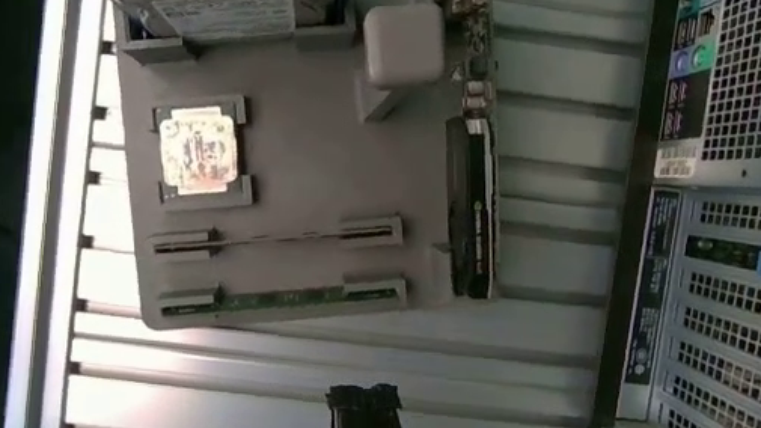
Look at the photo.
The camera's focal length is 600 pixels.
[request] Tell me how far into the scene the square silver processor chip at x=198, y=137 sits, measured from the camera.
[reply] 0.342 m
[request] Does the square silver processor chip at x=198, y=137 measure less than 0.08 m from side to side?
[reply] Yes
